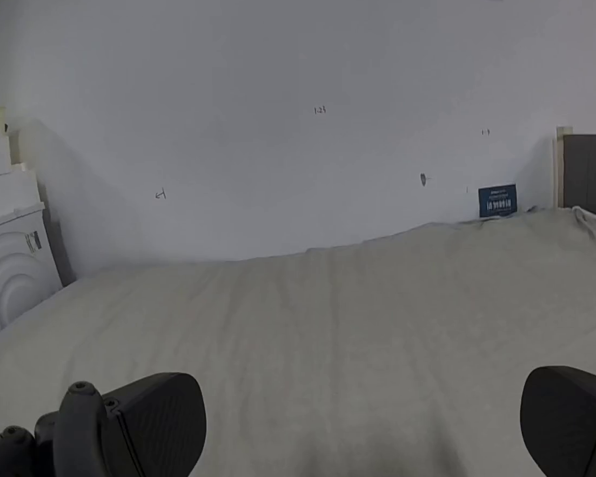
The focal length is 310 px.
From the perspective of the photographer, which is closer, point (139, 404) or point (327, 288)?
point (139, 404)

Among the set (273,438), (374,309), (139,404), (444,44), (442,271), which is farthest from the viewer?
(444,44)

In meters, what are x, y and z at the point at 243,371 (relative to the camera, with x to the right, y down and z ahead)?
(-0.093, 0.208, 0.462)

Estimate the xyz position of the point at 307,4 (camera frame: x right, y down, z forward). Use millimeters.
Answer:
(-13, -816, 880)

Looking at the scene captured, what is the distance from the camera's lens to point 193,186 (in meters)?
1.093

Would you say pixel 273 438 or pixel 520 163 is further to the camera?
pixel 520 163

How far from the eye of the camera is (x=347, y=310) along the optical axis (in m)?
0.590

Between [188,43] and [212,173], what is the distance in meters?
0.495

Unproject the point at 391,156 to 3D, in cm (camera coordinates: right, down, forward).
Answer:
(31.8, -28.6, 100.4)

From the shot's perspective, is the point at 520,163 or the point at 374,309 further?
the point at 520,163

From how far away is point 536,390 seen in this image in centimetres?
6.7

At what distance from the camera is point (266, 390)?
412 mm

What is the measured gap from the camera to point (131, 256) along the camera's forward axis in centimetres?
119.4

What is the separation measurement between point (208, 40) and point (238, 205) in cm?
61.3

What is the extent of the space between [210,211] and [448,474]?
105.3 centimetres

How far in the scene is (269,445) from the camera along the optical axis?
0.316m

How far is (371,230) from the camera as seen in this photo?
1.078 m

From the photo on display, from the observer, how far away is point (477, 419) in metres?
0.273

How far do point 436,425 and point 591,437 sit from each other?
0.316 m

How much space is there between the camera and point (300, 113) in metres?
0.993

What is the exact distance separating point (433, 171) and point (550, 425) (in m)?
1.074

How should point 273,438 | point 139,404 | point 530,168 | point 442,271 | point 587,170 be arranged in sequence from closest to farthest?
1. point 139,404
2. point 273,438
3. point 442,271
4. point 587,170
5. point 530,168

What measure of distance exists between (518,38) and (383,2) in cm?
56.7
